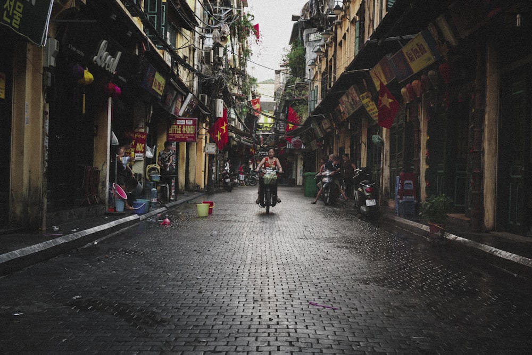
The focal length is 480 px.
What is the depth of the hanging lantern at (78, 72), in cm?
950.0
